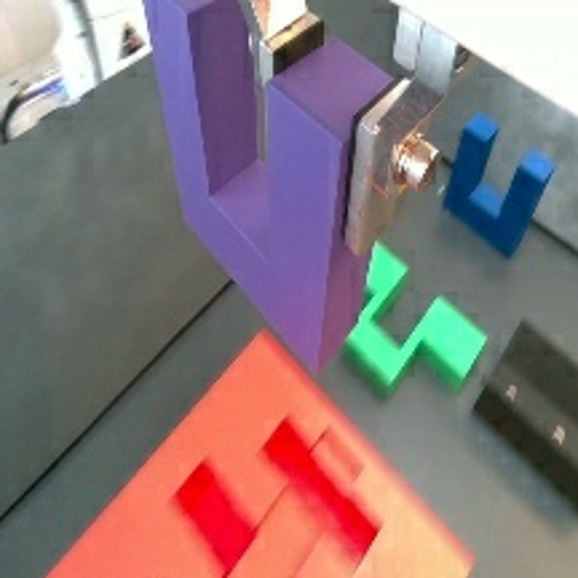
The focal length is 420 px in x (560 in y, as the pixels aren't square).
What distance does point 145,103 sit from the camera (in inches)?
17.15

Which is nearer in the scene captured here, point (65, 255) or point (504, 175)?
point (65, 255)

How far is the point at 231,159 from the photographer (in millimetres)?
201

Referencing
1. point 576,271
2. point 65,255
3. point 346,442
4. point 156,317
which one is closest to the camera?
point 346,442

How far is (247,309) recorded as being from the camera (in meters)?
0.488

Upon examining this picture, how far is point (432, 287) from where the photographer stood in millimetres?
499

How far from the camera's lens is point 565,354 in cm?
41.2

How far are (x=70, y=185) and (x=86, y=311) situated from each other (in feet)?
0.303

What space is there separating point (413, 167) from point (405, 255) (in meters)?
0.423

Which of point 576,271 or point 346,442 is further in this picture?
point 576,271

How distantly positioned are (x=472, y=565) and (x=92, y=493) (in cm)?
34.6

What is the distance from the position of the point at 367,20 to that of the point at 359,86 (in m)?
0.540

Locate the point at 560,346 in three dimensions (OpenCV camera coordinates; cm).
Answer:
(27.5, 4.4, 41.5)

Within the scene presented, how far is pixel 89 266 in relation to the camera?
414mm

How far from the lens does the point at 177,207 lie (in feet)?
1.510

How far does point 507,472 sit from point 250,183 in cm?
34.2

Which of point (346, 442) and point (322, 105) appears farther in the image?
point (346, 442)

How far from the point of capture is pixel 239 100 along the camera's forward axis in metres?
0.187

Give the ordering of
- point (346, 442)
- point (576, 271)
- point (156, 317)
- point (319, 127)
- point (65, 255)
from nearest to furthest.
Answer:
point (319, 127)
point (346, 442)
point (65, 255)
point (156, 317)
point (576, 271)

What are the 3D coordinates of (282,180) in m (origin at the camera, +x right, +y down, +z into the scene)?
(-0.002, -0.029, 0.147)

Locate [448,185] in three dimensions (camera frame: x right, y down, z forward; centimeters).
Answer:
(20.7, -10.0, 53.4)

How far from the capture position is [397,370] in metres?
0.415

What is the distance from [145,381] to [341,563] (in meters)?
0.245
